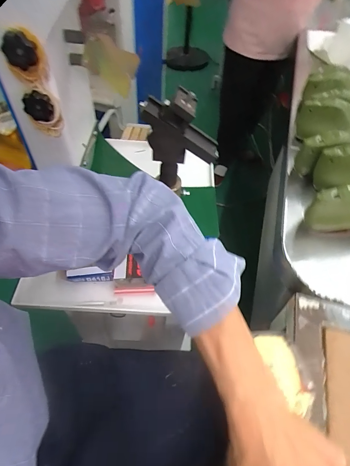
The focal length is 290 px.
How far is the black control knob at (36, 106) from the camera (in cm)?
37.5
